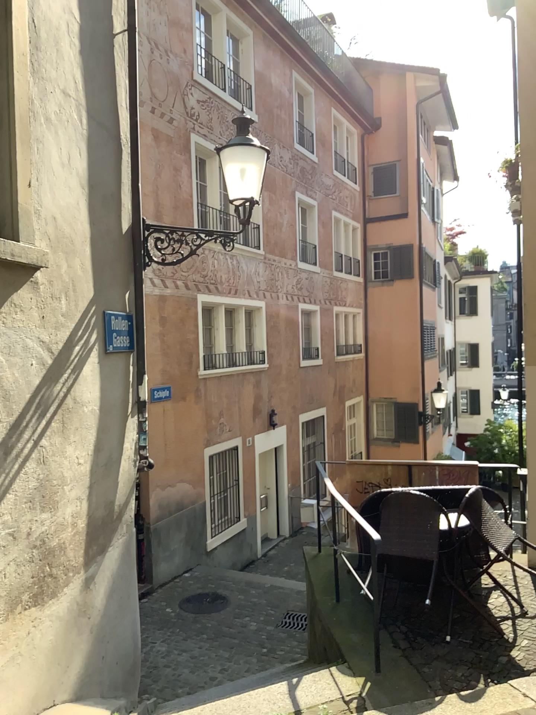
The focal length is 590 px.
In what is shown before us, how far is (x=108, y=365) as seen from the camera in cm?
441

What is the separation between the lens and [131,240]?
4.78m

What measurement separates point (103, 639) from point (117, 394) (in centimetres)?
185

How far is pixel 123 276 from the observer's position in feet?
15.3

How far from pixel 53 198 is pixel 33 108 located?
51 cm

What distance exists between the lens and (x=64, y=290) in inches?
147

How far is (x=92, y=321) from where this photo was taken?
13.6ft

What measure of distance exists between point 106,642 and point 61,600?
3.54 ft

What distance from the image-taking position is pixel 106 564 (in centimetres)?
445

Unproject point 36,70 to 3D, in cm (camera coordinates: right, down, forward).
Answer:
(-138, -169, 351)

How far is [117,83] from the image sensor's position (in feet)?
15.3

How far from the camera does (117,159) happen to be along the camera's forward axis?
181 inches

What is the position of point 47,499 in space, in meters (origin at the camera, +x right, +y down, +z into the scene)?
(-1.32, 0.86, 3.55)

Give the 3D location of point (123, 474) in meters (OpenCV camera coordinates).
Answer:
(-1.15, 0.94, 4.70)

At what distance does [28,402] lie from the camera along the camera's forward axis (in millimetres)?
3336
